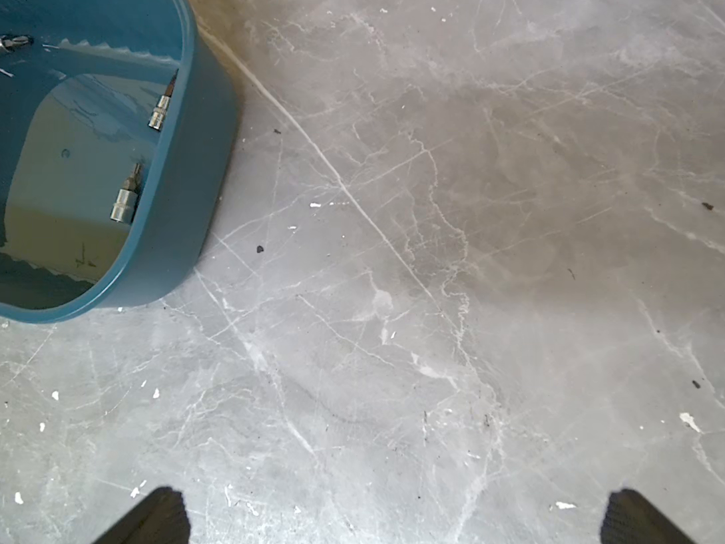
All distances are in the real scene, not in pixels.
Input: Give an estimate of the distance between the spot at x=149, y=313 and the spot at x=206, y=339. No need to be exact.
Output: 4cm
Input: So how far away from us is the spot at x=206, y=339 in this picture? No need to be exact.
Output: 26cm
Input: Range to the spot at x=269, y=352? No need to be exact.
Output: 25cm
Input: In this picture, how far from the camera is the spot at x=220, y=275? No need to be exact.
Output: 26cm
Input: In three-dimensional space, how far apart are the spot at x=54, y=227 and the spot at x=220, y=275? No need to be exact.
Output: 12cm
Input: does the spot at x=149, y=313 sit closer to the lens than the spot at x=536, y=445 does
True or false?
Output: False
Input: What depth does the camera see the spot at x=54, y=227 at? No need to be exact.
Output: 29cm
